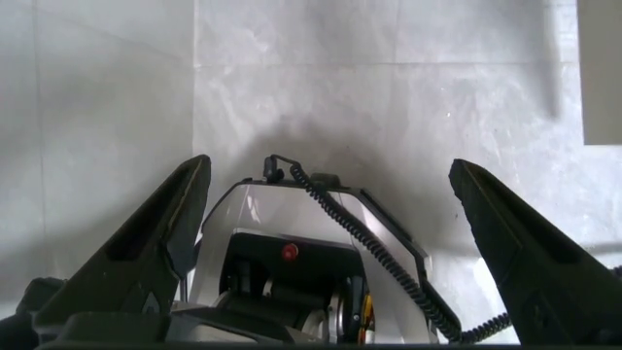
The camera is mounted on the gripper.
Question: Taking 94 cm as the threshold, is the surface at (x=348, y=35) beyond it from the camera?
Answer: nope

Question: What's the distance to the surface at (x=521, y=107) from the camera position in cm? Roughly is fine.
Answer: 61 cm

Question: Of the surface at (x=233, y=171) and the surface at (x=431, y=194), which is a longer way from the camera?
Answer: the surface at (x=233, y=171)

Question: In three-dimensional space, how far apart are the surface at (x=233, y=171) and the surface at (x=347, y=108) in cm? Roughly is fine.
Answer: 36 cm

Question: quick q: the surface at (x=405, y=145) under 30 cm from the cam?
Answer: nope

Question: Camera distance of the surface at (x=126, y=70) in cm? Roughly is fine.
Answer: 70 cm

